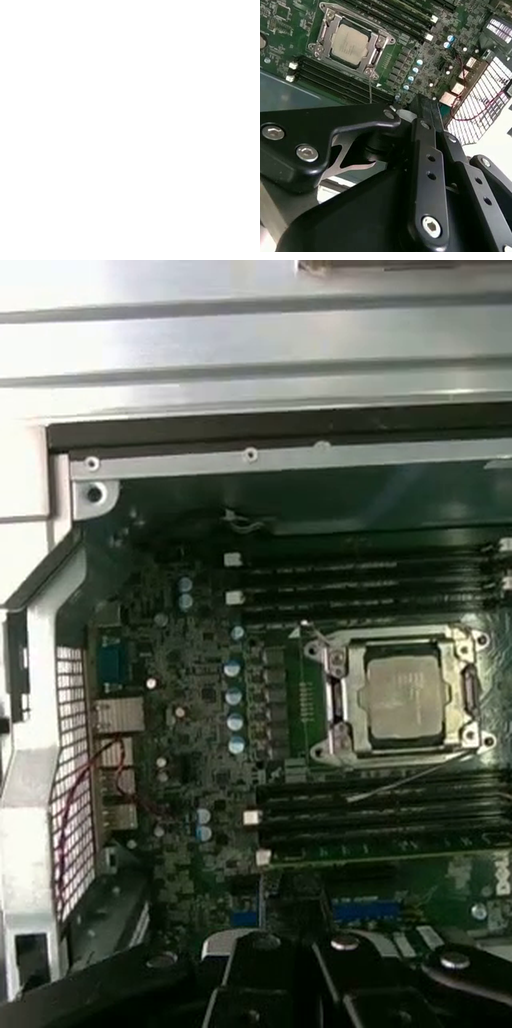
Input: From where the camera sits, does the spot at (489,200) lie nearer than the cpu @ (349,43)? Return JSON.
Output: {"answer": true}
Input: So how far away from us is the motherboard @ (278,7) in this picture (meters)? Return JSON.
Output: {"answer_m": 0.310}
Input: how far away is the spot at (278,158) from the camera in this shot
[meters] Return JSON.
Output: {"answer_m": 0.069}
Input: What distance separates the spot at (338,93) from the camera (meters)? Return JSON.
Output: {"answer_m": 0.363}
